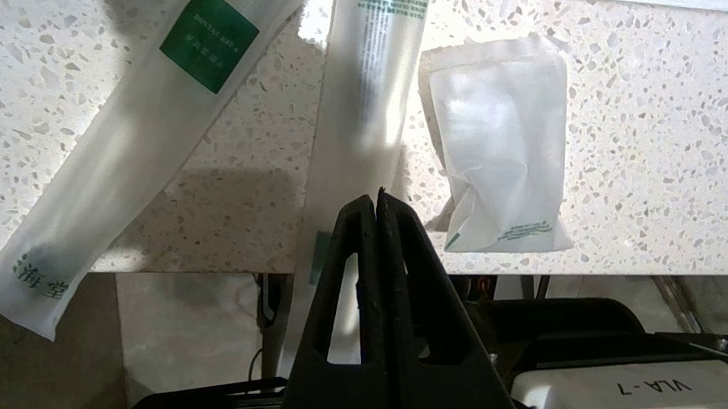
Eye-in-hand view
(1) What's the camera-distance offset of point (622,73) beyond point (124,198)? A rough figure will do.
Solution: 0.04 m
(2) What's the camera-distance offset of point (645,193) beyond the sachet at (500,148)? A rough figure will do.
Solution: 0.05 m
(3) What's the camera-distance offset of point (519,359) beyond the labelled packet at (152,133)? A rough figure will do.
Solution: 0.23 m
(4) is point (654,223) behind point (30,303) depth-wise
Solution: yes
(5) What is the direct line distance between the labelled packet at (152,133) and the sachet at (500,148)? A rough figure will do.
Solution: 0.13 m
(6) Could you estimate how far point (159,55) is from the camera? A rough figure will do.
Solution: 0.18 m
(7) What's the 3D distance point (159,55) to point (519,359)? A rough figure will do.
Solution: 0.36 m
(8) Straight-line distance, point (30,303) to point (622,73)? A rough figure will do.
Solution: 0.27 m
